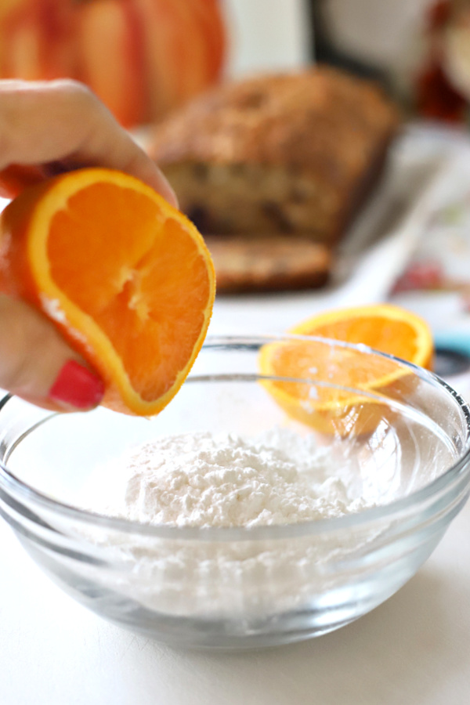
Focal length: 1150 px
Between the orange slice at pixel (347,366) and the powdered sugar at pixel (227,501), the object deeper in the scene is the orange slice.
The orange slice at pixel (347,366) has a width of 6 cm.
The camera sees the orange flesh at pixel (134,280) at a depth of 34 cm.
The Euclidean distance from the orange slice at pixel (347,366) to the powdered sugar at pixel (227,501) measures 9 cm.
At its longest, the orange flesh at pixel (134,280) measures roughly 6 cm.
